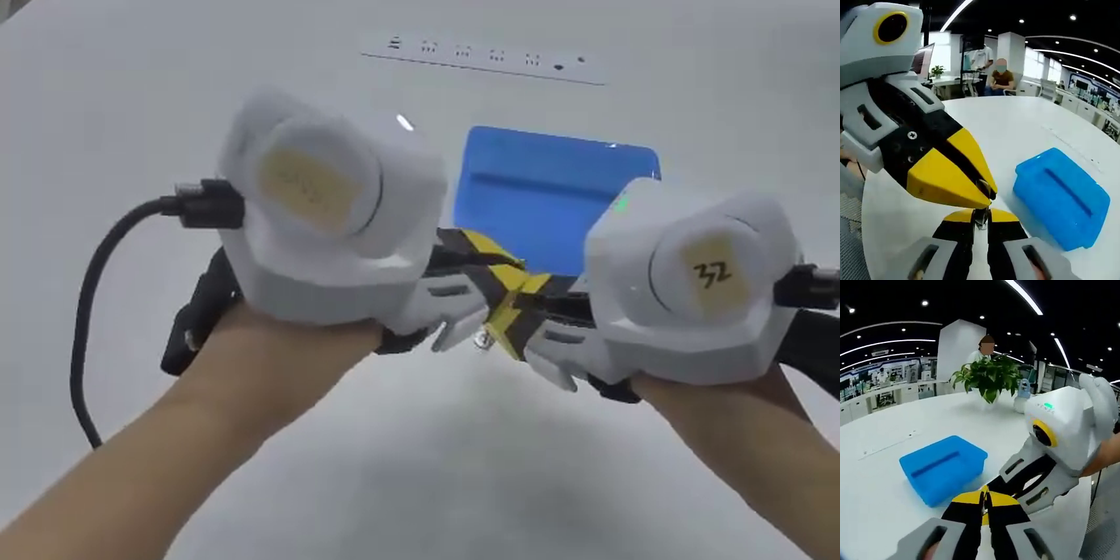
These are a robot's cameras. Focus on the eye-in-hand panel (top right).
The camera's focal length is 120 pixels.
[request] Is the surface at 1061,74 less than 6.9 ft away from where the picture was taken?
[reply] No.
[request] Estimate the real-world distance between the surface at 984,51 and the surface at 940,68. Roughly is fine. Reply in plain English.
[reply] The distance separating the surface at 984,51 and the surface at 940,68 is roughly 5 ft.
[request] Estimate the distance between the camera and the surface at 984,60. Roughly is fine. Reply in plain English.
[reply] From where the picture was taken, the surface at 984,60 is about 7 ft away.
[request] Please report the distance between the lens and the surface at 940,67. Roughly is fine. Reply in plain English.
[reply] Along the camera's viewing axis, the surface at 940,67 is 9 ft out.
